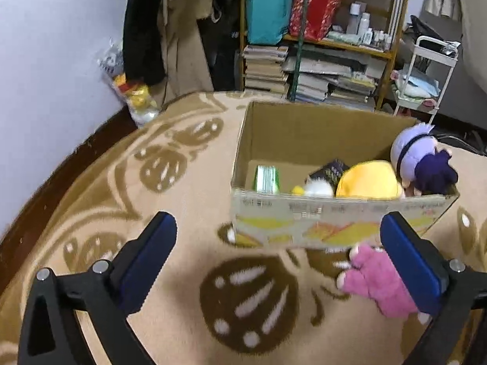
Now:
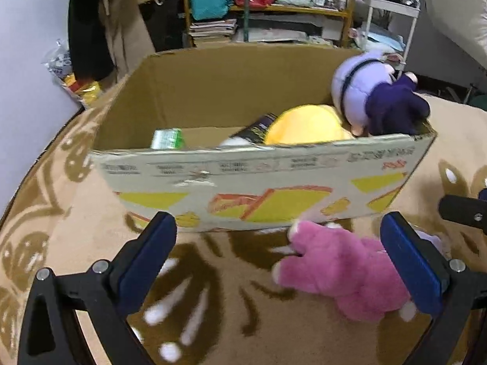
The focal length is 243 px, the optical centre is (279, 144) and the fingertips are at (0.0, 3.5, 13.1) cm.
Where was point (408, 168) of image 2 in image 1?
[437, 215]
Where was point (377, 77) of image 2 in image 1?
[426, 149]
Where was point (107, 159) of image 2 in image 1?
[247, 196]
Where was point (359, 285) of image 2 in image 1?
[396, 292]
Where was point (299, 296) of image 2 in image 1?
[353, 298]
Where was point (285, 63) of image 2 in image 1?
[360, 125]
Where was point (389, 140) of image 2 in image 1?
[431, 199]
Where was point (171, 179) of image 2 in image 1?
[293, 213]
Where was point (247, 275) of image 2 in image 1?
[318, 281]
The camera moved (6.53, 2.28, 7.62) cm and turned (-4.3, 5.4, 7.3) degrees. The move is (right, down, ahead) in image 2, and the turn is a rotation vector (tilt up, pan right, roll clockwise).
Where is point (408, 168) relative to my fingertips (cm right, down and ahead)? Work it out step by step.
Match in image 1: (437, 215)
Lens distortion: too large to triangulate
Estimated depth ~ 17.6 cm
Right of the camera ~ 10.5 cm
Down from the camera ~ 2.0 cm
Offset = (right, down, depth) - fingertips = (10.5, 2.0, 17.6) - (0.0, 3.5, 13.1) = (10.5, -1.5, 4.5) cm
Would the fingertips close on that exact spot? no
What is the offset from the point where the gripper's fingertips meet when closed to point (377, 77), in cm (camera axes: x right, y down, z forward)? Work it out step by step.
Match in image 1: (426, 149)
Lens distortion: too large to triangulate
Estimated depth ~ 18.6 cm
Right of the camera ~ 8.2 cm
Down from the camera ~ -5.6 cm
Offset = (right, down, depth) - fingertips = (8.2, -5.6, 18.6) - (0.0, 3.5, 13.1) = (8.2, -9.1, 5.5) cm
Would the fingertips close on that exact spot? no
